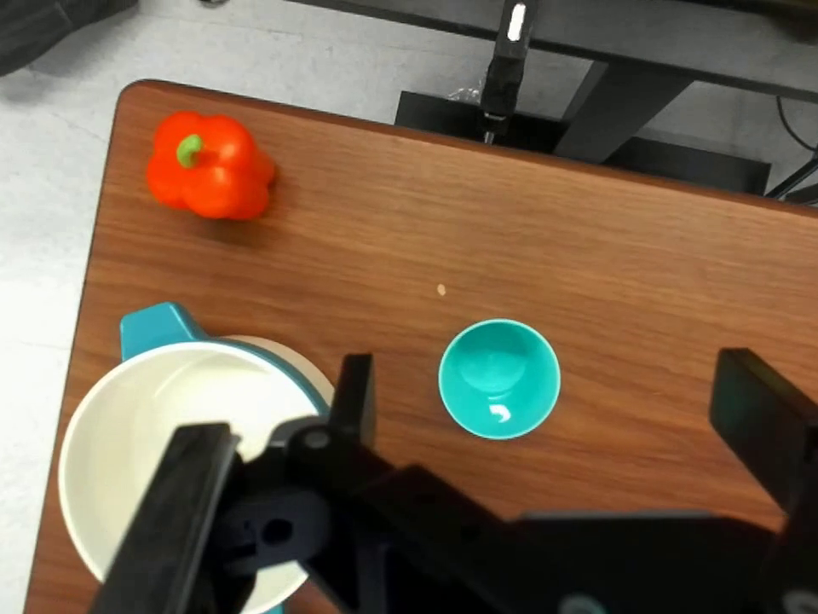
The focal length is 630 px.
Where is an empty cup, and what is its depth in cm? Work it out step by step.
Pixel: (497, 385)
Opposite edges: (438, 379), (561, 379)
Apparent size = 561 − 438 = 123 px
Physical size ≈ 5.8 cm
Distance from the camera = focal length × physical size ÷ apparent size = 630 × 5.8 ÷ 123 = 29.7 cm
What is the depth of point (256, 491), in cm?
10.9
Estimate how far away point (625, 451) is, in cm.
31.7
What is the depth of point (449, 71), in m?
1.060
